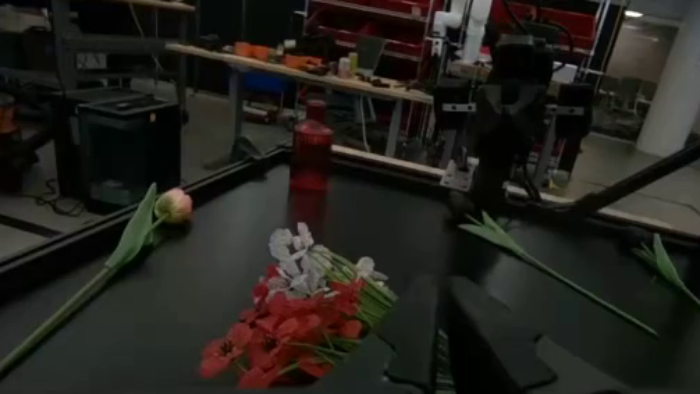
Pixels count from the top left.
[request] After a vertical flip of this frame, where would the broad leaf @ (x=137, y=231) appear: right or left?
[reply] left
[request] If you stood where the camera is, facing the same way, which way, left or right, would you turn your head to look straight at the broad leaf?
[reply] left
